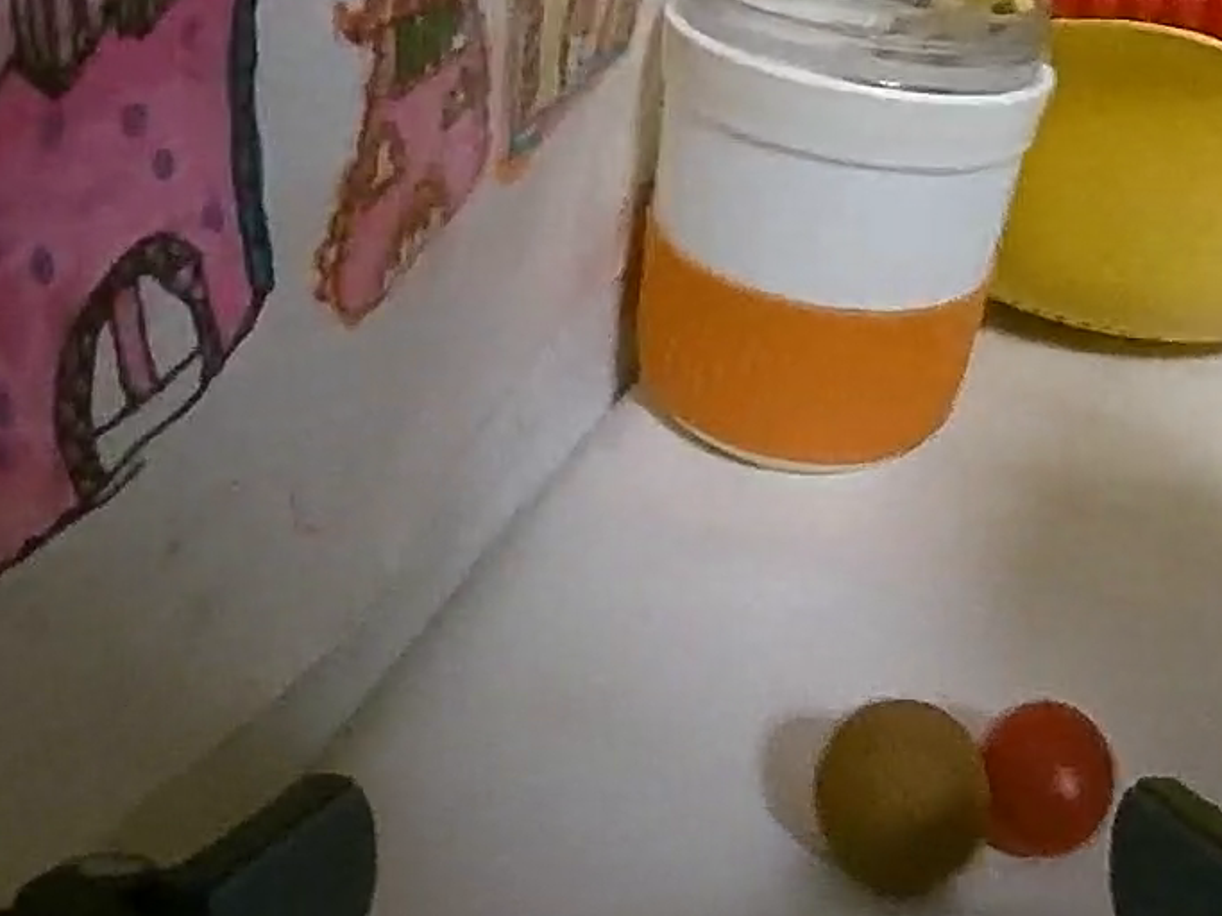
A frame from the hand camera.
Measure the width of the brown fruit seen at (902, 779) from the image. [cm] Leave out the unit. 2.6
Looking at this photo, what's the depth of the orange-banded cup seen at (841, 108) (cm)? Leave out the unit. 24.6
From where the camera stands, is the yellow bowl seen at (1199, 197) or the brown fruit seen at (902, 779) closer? brown fruit
